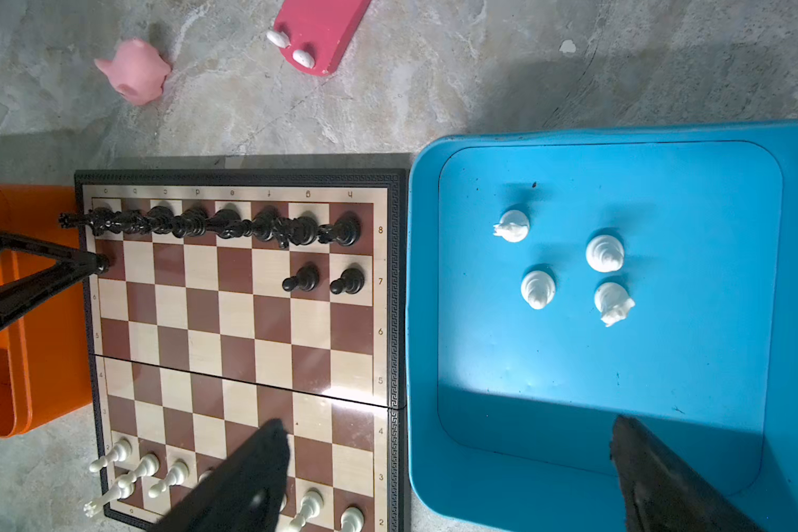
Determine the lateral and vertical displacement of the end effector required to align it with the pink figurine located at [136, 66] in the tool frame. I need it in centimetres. 22 cm to the left; 7 cm up.
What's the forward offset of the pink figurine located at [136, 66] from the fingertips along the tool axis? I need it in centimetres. 22 cm.
